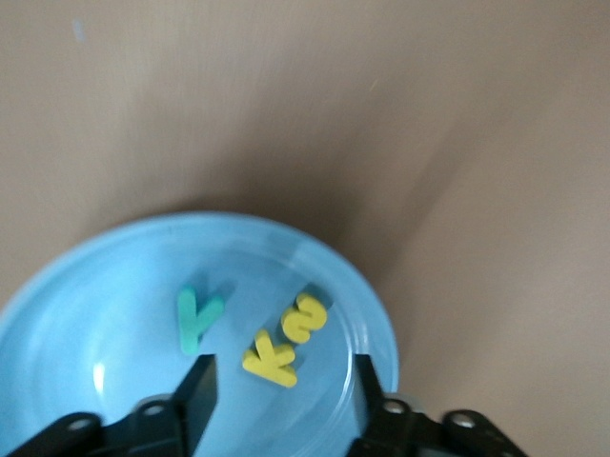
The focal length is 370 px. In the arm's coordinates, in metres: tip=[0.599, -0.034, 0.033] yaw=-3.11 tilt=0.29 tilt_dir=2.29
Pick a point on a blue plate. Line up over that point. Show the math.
Blue plate: at (86, 314)
Going straight down, the gripper lands at: (275, 328)
Offset right in the image ≈ -0.089 m
Offset up in the image ≈ 0.021 m
Image right, in the arm's axes = (cos(yaw), sin(yaw)) = (cos(-3.11), sin(-3.11)) = (-1.000, -0.032)
Image up, in the arm's axes = (-sin(yaw), cos(yaw)) = (0.032, -1.000)
Move = offset right · image right + offset up · image up = -0.089 · (-1.000, -0.032) + 0.021 · (0.032, -1.000) = (0.090, -0.018) m
Target = tip + move = (0.599, -0.034) + (0.090, -0.018) = (0.689, -0.052) m
Length of the move = √(0.090² + (-0.018)²) = 0.092 m
Already lined up (within 0.02 m)? 0.092 ≥ 0.02, so no
